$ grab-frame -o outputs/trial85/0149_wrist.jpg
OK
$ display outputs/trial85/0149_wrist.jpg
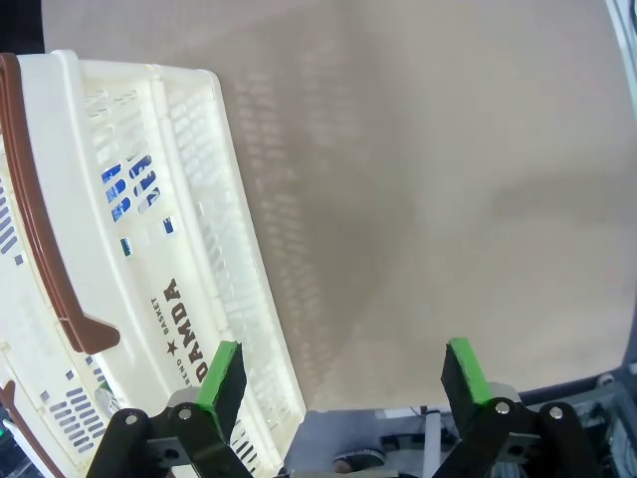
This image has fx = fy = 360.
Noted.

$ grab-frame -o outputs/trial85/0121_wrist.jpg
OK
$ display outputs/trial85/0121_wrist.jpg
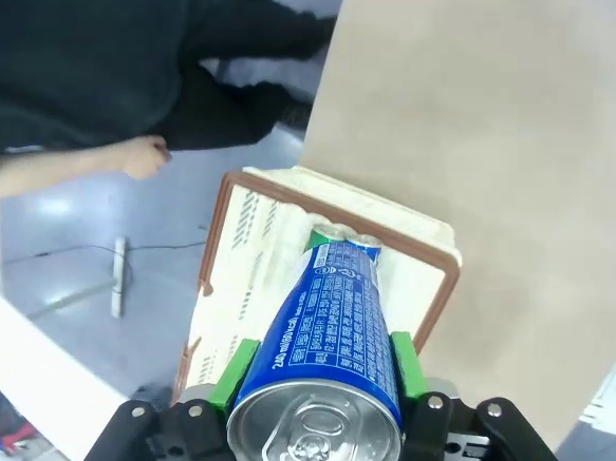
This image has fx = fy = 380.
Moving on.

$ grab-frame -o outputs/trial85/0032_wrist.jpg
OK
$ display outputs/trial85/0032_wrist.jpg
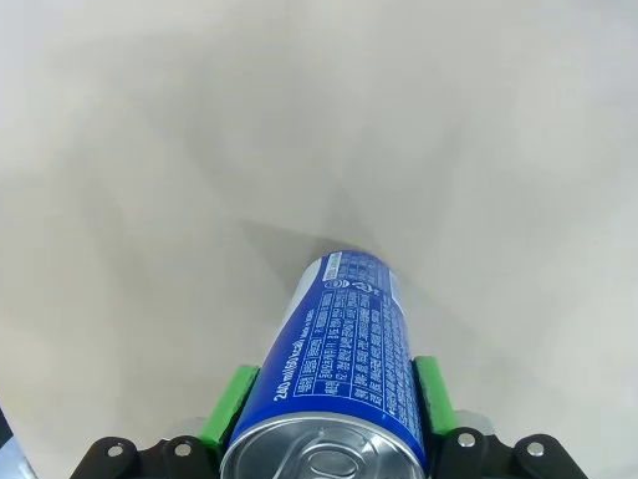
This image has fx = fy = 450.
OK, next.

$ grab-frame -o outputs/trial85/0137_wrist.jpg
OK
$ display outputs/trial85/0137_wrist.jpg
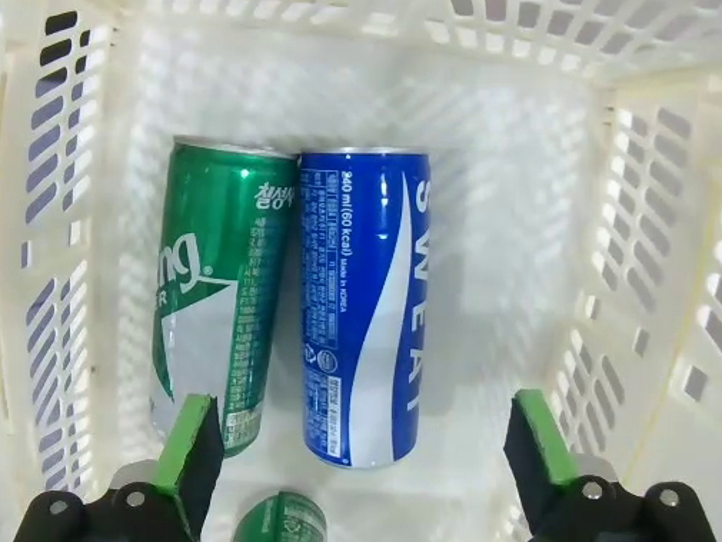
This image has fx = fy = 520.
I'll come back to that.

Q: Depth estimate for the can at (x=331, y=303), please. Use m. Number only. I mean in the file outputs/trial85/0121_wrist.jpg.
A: 0.133
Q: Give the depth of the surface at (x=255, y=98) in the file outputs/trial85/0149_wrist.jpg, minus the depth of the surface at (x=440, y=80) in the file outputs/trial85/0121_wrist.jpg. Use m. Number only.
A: -0.193
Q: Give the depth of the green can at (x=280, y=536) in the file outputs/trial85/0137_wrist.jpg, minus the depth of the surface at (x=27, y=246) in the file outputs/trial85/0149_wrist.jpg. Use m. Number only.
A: -0.074
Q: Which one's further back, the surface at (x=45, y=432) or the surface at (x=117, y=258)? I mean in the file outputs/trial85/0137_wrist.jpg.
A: surface at (x=117, y=258)
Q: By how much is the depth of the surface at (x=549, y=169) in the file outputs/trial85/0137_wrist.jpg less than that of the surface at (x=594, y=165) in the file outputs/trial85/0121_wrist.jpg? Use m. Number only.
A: 0.188
